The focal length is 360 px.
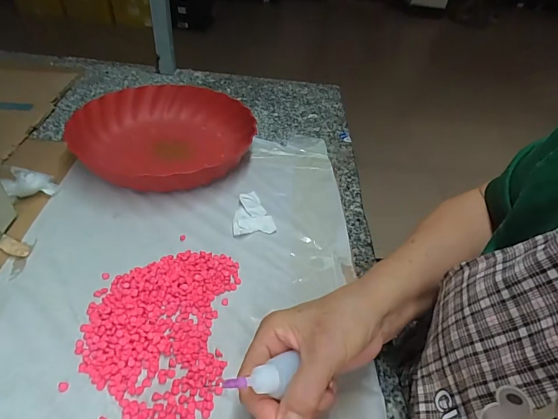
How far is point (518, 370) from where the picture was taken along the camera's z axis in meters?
0.20

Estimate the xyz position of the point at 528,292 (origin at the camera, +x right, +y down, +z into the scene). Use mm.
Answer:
(144, 48, 206)

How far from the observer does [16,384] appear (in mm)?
276

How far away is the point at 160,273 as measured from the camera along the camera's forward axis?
351 mm

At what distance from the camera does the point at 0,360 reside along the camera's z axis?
0.942 feet

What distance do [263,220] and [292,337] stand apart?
19.4cm

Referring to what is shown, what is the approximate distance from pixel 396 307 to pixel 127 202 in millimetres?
334

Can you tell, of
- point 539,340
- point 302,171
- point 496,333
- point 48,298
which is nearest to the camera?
point 539,340

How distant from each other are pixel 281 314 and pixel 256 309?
85 mm

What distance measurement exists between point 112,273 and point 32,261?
84mm

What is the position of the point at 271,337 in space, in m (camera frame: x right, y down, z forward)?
(-0.006, 0.091, 0.253)

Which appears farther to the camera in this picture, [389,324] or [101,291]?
[101,291]

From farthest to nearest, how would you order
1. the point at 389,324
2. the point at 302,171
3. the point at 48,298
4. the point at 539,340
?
the point at 302,171 > the point at 48,298 > the point at 389,324 > the point at 539,340

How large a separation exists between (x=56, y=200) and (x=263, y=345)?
336 millimetres

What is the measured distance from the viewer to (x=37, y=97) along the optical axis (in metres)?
0.62

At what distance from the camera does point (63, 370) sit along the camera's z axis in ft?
0.94

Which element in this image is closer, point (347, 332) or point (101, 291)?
point (347, 332)

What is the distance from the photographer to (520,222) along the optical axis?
23.9 cm

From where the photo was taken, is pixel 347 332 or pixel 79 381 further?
pixel 79 381

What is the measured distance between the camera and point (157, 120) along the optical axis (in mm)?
588

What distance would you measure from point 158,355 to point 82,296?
4.07 inches

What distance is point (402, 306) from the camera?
11.16 inches

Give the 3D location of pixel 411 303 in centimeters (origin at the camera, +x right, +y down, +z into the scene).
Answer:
(10.9, 7.7, 29.3)
